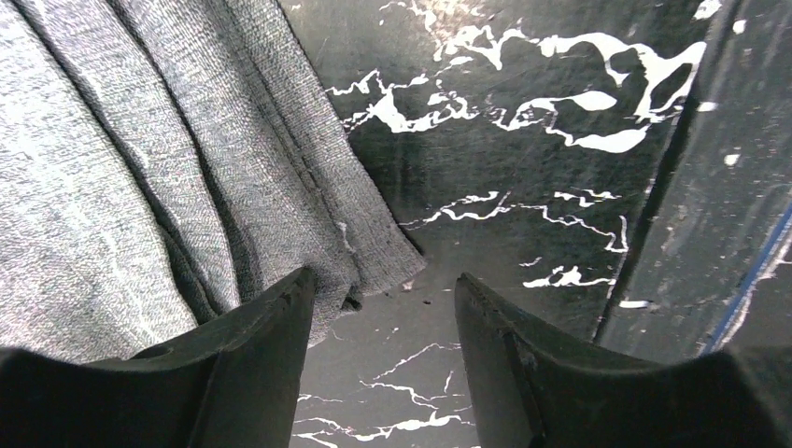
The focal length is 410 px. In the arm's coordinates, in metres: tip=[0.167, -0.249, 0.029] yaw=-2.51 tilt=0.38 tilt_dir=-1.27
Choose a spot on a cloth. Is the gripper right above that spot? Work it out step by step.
Cloth: pixel (188, 187)
Spot straight below the gripper: (378, 254)
Offset right in the picture ~ -0.062 m
Offset up in the picture ~ 0.038 m
Picture right, in the arm's axes = (cos(yaw), sin(yaw)) = (cos(-2.51), sin(-2.51)) = (-0.807, -0.590)
Picture up, in the arm's axes = (-sin(yaw), cos(yaw)) = (0.590, -0.807)
Move = offset right * picture right + offset up * picture up = -0.062 * (-0.807, -0.590) + 0.038 * (0.590, -0.807) = (0.072, 0.006) m
Target = tip + move = (0.167, -0.249) + (0.072, 0.006) = (0.239, -0.243) m
Distance to move = sqrt(0.072**2 + 0.006**2) = 0.072 m
Lined up (within 0.02 m)? 0.072 >= 0.02, so no
